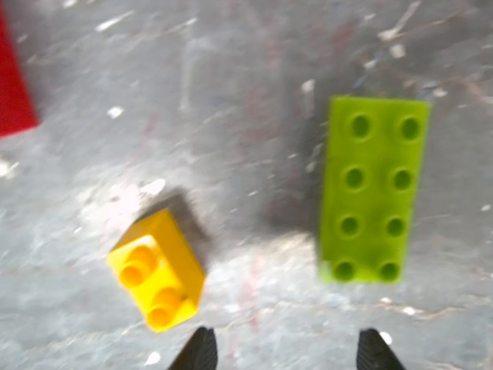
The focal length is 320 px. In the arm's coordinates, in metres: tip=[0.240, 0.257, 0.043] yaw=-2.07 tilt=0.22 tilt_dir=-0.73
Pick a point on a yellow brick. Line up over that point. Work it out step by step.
Yellow brick: pixel (152, 262)
Where the gripper would land: (290, 269)
Gap right in the image ≈ -0.044 m
Gap up in the image ≈ 0.017 m
Image right, in the arm's axes = (cos(yaw), sin(yaw)) = (cos(-2.07), sin(-2.07)) = (-0.479, -0.878)
Image up, in the arm's axes = (-sin(yaw), cos(yaw)) = (0.878, -0.479)
Move = gap right · image right + gap up · image up = -0.044 · (-0.479, -0.878) + 0.017 · (0.878, -0.479) = (0.036, 0.030) m
Target = tip + move = (0.240, 0.257) + (0.036, 0.030) = (0.276, 0.287) m
Distance to move = √(0.036² + 0.030²) = 0.047 m
Lined up before the move (within 0.02 m)? 0.047 ≥ 0.02, so no
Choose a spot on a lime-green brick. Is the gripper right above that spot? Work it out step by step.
Lime-green brick: pixel (376, 130)
Where the gripper would land: (290, 269)
Gap right in the image ≈ 0.028 m
Gap up in the image ≈ 0.055 m
Image right, in the arm's axes = (cos(yaw), sin(yaw)) = (cos(-2.07), sin(-2.07)) = (-0.479, -0.878)
Image up, in the arm's axes = (-sin(yaw), cos(yaw)) = (0.878, -0.479)
Move = gap right · image right + gap up · image up = 0.028 · (-0.479, -0.878) + 0.055 · (0.878, -0.479) = (0.035, -0.051) m
Target = tip + move = (0.240, 0.257) + (0.035, -0.051) = (0.275, 0.206) m
Distance to move = √(0.035² + (-0.051)²) = 0.062 m
Lined up (within 0.02 m)? 0.062 ≥ 0.02, so no
